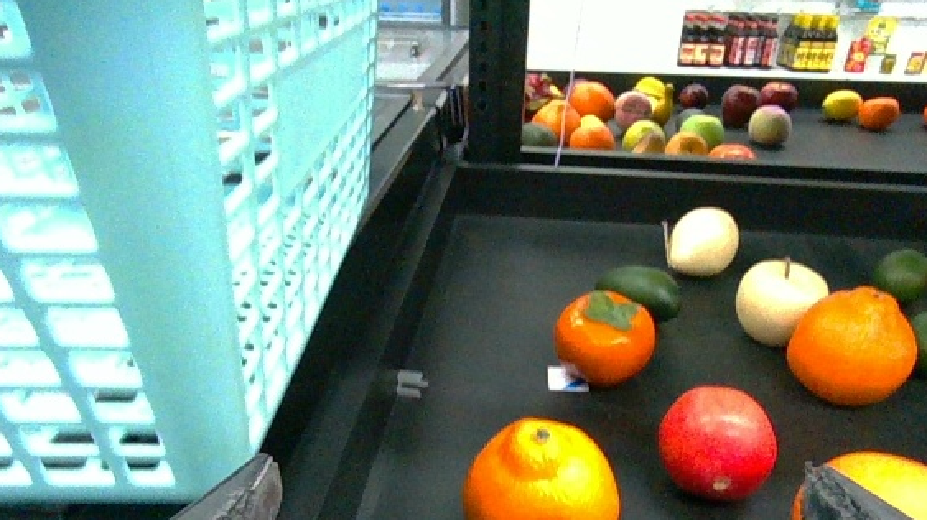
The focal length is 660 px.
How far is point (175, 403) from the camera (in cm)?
21.5
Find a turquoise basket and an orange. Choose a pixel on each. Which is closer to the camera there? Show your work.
Turquoise basket: pixel (139, 188), depth ≈ 17.2 cm
Orange: pixel (542, 496), depth ≈ 39.4 cm
Depths: 17.2 < 39.4
Answer: turquoise basket
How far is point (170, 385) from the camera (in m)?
0.211
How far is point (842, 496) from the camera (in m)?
0.092
